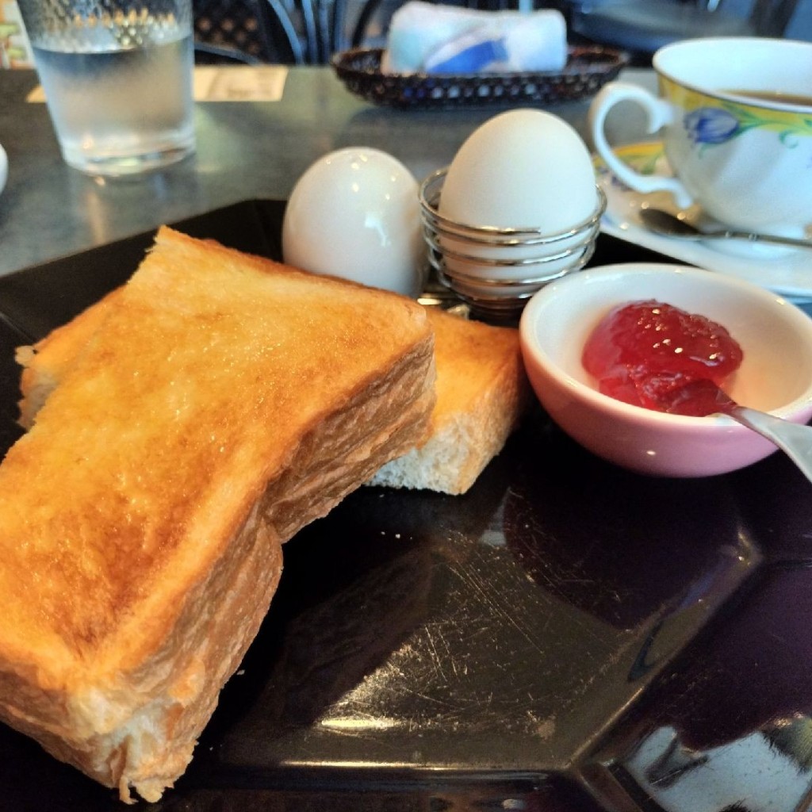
(1) Tell me how wide the egg in metal stand located at (512, 210) is.
A: 1.9 inches
B: 1.1 inches
C: 0.7 inches
D: 3.3 inches
Solution: A
(2) I'm curious how wide the white boiled egg located at (521, 174) is.
A: 3.5 inches
B: 1.7 inches
Solution: B
(3) So how long's the toasted bread slice located at (457, 409)?
A: 5.2 inches
B: 1.4 inches
C: 10.2 inches
D: 2.7 inches
Solution: A
(4) How far into the scene is the toasted bread slice located at (457, 409), counting from the camera?
A: 7.0 inches
B: 11.3 inches
Solution: B
(5) The egg in metal stand located at (512, 210) is how far from the camera?
A: 7.9 inches
B: 12.4 inches
C: 19.4 inches
Solution: B
